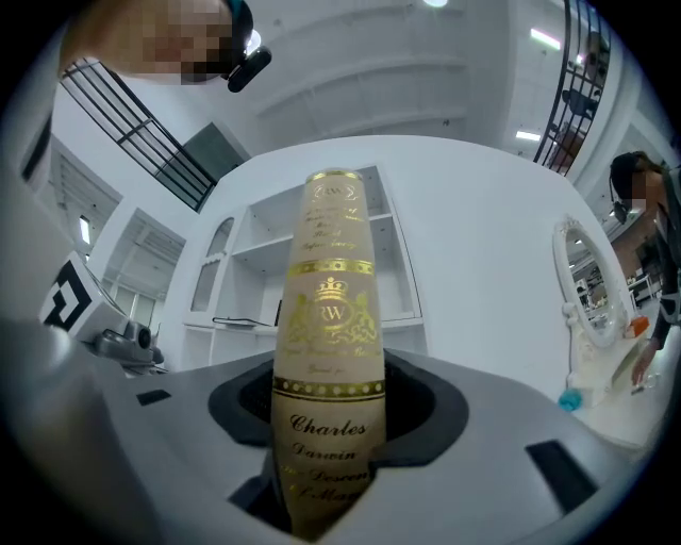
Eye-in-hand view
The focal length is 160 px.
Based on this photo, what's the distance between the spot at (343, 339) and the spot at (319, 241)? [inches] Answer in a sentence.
Measured point to point, the spot at (343, 339) and the spot at (319, 241) are 2.2 inches apart.
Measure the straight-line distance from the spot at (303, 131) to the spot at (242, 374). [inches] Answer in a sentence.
The distance of the spot at (303, 131) from the spot at (242, 374) is about 179.8 inches.
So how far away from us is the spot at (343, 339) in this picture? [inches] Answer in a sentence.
Relative to the camera, the spot at (343, 339) sits at a depth of 2.8 inches.
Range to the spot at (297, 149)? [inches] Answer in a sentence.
The range from the camera to the spot at (297, 149) is 63.0 inches.
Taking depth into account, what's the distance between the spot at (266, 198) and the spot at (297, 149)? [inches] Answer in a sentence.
The direct distance between the spot at (266, 198) and the spot at (297, 149) works out to 53.7 inches.
